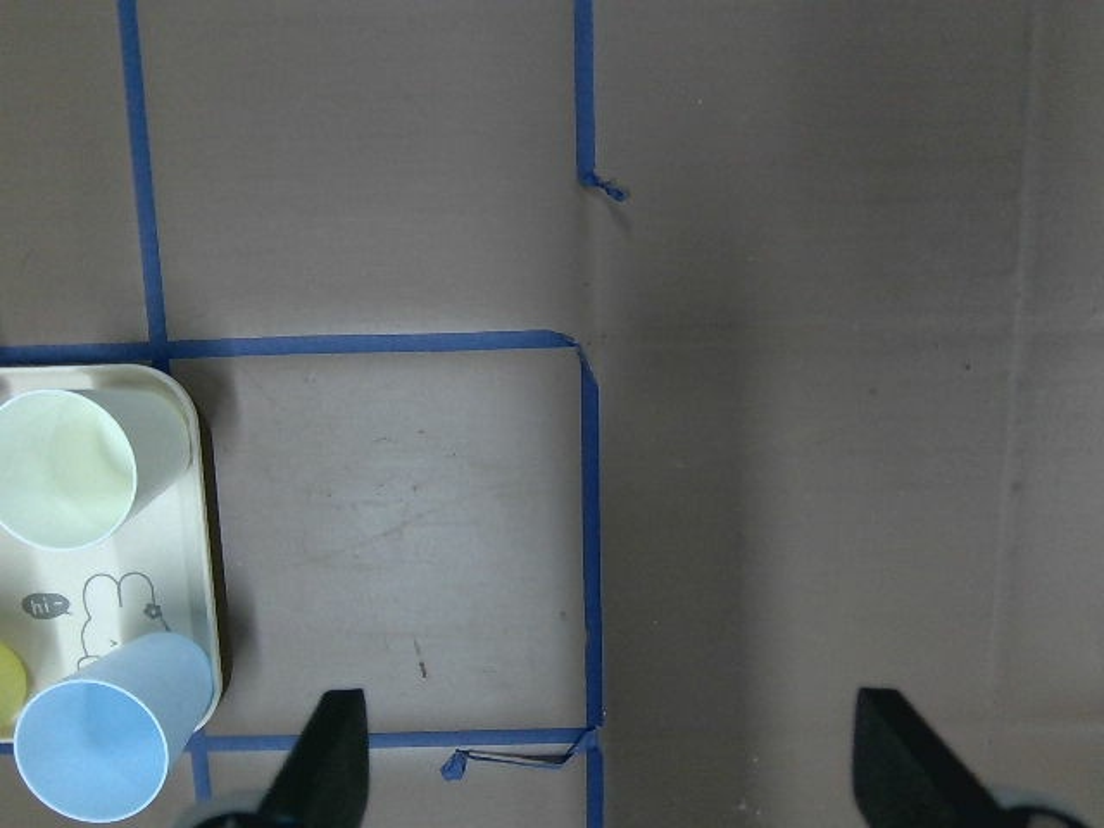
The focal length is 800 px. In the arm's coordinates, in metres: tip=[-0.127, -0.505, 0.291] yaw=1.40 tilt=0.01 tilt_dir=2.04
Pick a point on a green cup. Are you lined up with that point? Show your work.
Green cup: pixel (64, 470)
Where the gripper would land: (577, 462)
Error right in the image ≈ -0.288 m
Error up in the image ≈ 0.004 m
Image right, in the arm's axes = (cos(yaw), sin(yaw)) = (cos(1.40), sin(1.40)) = (0.170, 0.985)
Image up, in the arm's axes = (-sin(yaw), cos(yaw)) = (-0.985, 0.170)
Move = error right × image right + error up × image up = -0.288 × (0.170, 0.985) + 0.004 × (-0.985, 0.170) = (-0.053, -0.283) m
New position = tip + move = (-0.127, -0.505) + (-0.053, -0.283) = (-0.180, -0.788) m
Length of the move = √((-0.053)² + (-0.283)²) = 0.288 m
Lined up (within 0.02 m)? 0.288 ≥ 0.02, so no
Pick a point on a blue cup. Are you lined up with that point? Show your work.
Blue cup: pixel (97, 756)
Where the gripper would land: (577, 462)
Error right in the image ≈ -0.265 m
Error up in the image ≈ -0.149 m
Image right, in the arm's axes = (cos(yaw), sin(yaw)) = (cos(1.40), sin(1.40)) = (0.170, 0.985)
Image up, in the arm's axes = (-sin(yaw), cos(yaw)) = (-0.985, 0.170)
Move = error right × image right + error up × image up = -0.265 × (0.170, 0.985) + (-0.149) × (-0.985, 0.170) = (0.102, -0.286) m
New position = tip + move = (-0.127, -0.505) + (0.102, -0.286) = (-0.025, -0.791) m
Length of the move = √(0.102² + (-0.286)²) = 0.304 m
Lined up (within 0.02 m)? 0.304 ≥ 0.02, so no
